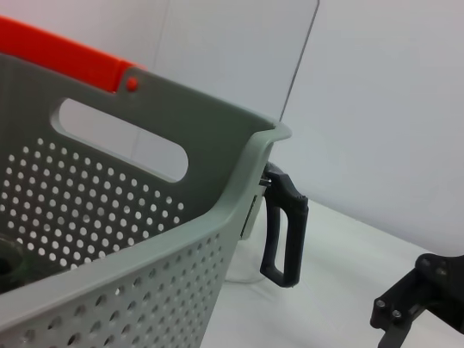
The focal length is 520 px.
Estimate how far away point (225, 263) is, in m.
0.291
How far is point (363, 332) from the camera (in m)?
0.514
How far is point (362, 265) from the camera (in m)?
0.684
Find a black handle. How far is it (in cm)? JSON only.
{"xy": [281, 195], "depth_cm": 48.9}
